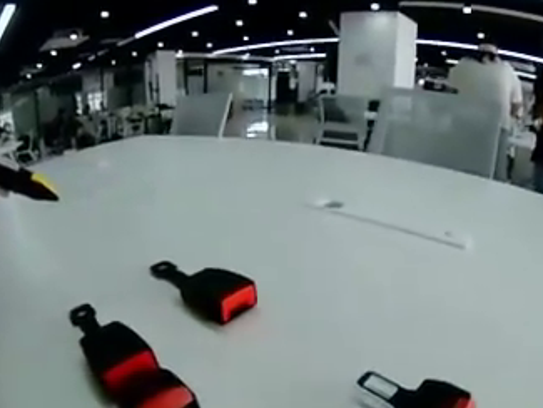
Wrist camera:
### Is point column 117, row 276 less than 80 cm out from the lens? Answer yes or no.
yes

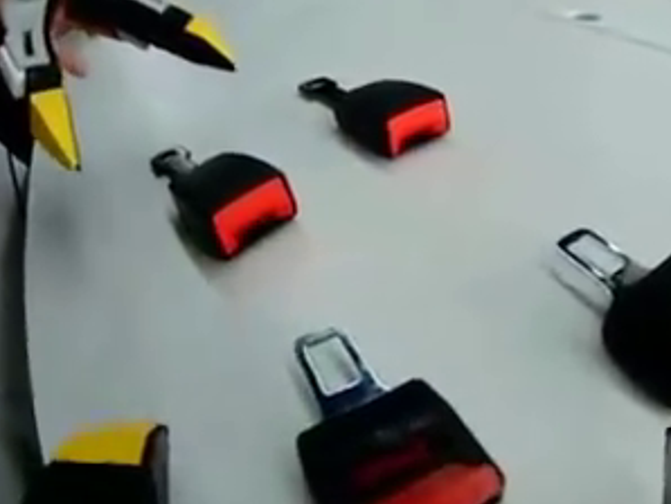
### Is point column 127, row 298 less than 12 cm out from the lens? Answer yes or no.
no

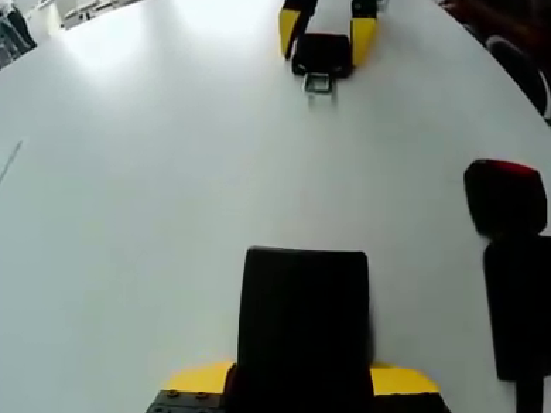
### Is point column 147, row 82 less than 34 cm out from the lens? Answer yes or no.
yes

